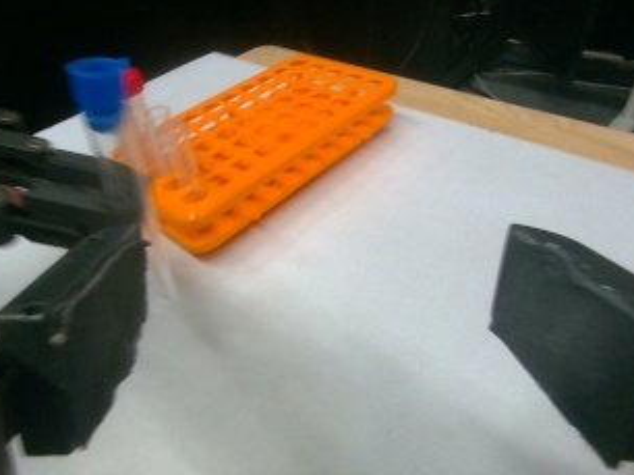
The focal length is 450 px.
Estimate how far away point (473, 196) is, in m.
0.340
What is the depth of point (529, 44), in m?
1.713
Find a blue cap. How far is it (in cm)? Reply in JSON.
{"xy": [94, 73], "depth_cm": 13.5}
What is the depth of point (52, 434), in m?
0.069
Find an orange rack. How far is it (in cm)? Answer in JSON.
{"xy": [282, 125], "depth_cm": 35.9}
